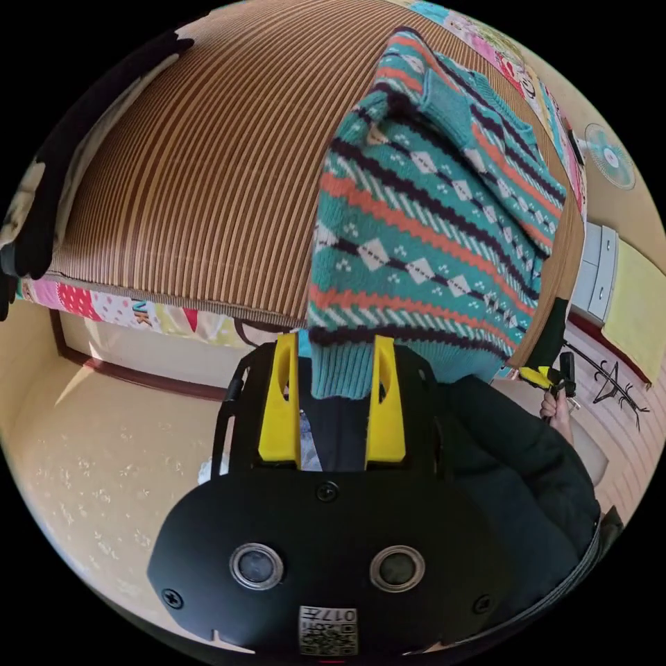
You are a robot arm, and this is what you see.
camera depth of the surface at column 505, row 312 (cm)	31.5
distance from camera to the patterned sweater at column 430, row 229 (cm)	20.3
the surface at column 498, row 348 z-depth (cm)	35.9
